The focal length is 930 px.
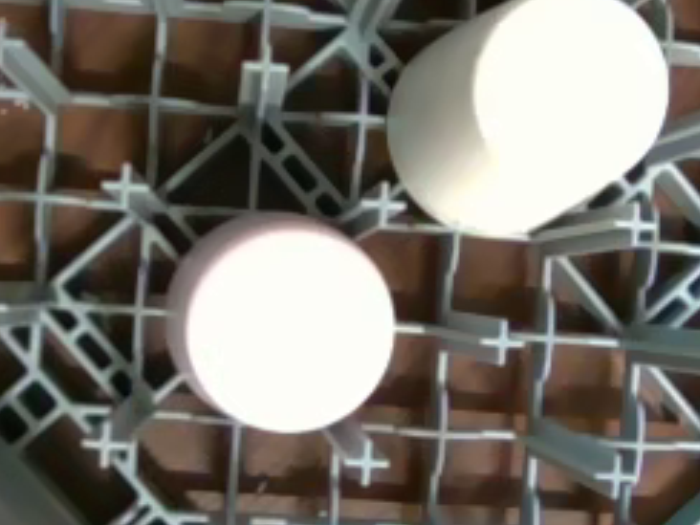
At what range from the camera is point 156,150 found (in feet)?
1.122

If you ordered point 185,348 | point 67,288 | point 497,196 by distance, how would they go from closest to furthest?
point 185,348
point 497,196
point 67,288

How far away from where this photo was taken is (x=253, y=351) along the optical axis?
24.9 centimetres

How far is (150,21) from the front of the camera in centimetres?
35.1

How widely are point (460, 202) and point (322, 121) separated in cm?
6.9

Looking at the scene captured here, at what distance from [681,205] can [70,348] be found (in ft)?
0.772

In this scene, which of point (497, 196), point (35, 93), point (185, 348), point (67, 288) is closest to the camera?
point (185, 348)

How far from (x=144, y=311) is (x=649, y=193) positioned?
19.5 cm

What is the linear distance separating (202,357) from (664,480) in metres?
0.216

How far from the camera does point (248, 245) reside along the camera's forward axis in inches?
9.84

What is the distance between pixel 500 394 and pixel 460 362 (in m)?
0.020

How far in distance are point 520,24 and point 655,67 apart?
4.0 centimetres

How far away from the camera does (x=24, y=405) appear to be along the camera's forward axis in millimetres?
334

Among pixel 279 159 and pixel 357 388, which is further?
pixel 279 159

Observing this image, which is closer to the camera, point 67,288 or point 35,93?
point 35,93

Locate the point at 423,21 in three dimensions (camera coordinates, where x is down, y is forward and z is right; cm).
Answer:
(-9.1, 35.8, 2.7)

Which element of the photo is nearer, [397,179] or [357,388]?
[357,388]

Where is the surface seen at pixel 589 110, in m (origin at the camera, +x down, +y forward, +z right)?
(-0.042, 0.265, 0.066)

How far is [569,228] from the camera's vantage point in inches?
13.28

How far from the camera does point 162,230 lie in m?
0.339

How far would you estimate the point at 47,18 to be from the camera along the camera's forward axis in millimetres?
346

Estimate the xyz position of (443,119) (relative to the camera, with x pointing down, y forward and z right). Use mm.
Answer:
(-42, 282, 27)

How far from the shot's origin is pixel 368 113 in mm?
349
